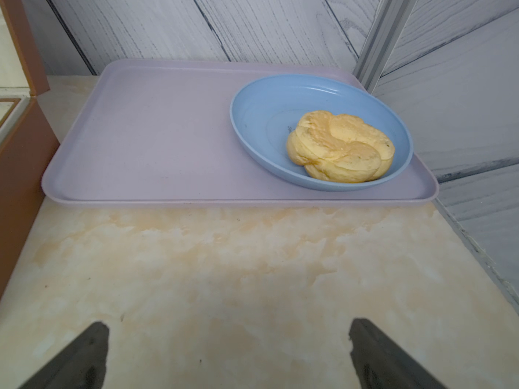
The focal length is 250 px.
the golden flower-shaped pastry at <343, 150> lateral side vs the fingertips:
right
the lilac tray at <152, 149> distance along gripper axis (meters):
0.179
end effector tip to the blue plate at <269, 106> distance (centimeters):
26.2
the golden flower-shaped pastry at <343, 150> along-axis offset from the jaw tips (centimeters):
14.7
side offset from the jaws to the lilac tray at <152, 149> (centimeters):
left 8.0
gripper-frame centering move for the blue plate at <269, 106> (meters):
right 0.050, then up 0.031
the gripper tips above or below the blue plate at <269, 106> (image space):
below
